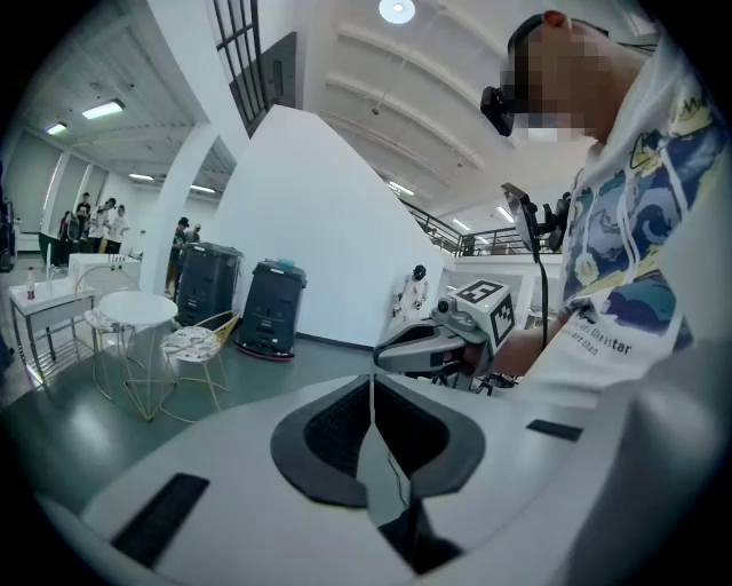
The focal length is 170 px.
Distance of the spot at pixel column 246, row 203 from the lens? 2.07 meters.
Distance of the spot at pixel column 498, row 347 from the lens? 0.19 meters.
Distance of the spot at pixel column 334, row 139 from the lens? 2.31 meters.
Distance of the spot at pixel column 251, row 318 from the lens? 1.63 meters.
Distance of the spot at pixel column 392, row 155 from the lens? 4.97 meters.
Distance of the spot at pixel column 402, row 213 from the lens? 2.87 meters.
